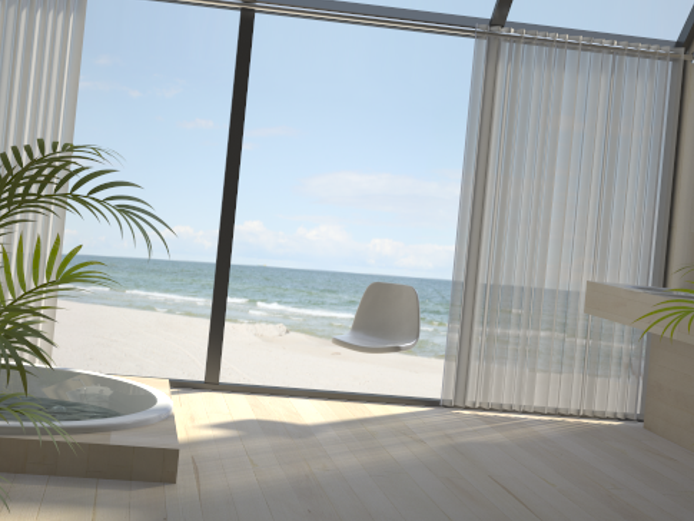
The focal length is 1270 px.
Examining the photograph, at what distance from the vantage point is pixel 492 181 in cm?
688

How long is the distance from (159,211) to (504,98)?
1058 centimetres

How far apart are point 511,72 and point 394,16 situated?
0.71 m

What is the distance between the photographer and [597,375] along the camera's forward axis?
7081 mm

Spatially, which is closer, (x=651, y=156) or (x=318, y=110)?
(x=651, y=156)

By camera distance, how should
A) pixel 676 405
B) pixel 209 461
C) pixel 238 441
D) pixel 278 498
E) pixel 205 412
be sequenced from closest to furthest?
pixel 278 498 → pixel 209 461 → pixel 238 441 → pixel 205 412 → pixel 676 405

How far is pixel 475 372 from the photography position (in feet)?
22.7

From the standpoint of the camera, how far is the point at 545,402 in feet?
22.9

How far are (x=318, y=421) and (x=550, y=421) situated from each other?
4.70 ft

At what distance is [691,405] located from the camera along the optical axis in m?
6.46

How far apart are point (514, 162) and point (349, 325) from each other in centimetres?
1043

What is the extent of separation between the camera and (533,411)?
7.10 metres

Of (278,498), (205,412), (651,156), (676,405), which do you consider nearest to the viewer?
(278,498)

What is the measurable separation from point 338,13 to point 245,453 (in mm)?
2553

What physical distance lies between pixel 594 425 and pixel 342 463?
2136 mm

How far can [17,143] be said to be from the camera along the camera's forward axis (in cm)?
647

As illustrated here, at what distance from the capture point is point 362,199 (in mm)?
17151

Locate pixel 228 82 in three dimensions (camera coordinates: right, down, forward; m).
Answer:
(-1.60, -2.40, 16.93)

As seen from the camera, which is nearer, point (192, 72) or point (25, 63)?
point (25, 63)

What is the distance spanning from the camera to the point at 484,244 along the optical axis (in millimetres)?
6916

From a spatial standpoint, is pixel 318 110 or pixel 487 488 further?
pixel 318 110

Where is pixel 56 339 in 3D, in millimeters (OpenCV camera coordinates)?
(-3809, 1036, 16632)

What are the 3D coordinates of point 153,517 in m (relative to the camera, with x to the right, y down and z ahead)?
(-0.62, 0.82, 4.13)
